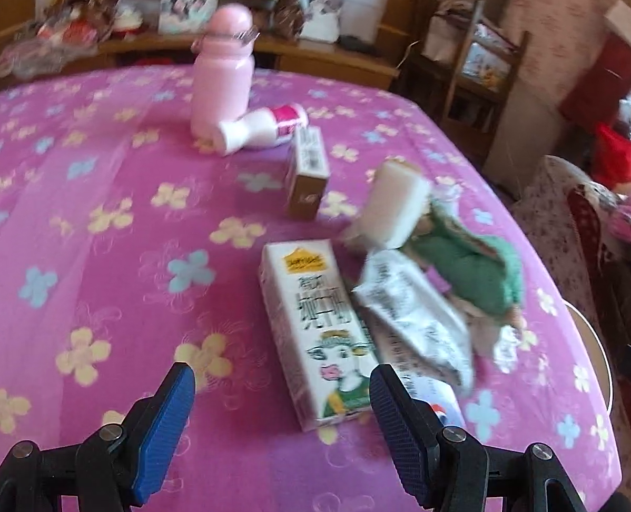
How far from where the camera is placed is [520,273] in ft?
0.743

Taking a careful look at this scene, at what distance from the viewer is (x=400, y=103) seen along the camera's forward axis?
680mm

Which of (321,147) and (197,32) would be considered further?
(197,32)

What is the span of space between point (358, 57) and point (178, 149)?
50.81 inches

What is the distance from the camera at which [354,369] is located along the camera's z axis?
16.5 cm

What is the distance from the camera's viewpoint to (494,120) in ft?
4.400

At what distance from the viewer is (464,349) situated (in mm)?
212

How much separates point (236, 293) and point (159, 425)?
154mm

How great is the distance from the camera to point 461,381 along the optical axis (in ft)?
0.630

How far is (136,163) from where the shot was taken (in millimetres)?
302

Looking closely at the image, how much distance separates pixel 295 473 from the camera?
151 mm

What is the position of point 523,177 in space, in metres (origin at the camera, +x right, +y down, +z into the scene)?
(1.136, -0.453, 1.473)

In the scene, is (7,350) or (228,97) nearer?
(7,350)

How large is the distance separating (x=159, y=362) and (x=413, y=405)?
0.155m

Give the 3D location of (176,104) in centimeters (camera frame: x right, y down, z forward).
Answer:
(-20.5, -23.9, 42.6)

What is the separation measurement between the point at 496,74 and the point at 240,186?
153.7 centimetres

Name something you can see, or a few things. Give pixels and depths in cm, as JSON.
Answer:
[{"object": "worktop", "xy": [22, 222], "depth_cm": 21.3}]

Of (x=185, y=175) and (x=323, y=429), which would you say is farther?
(x=185, y=175)
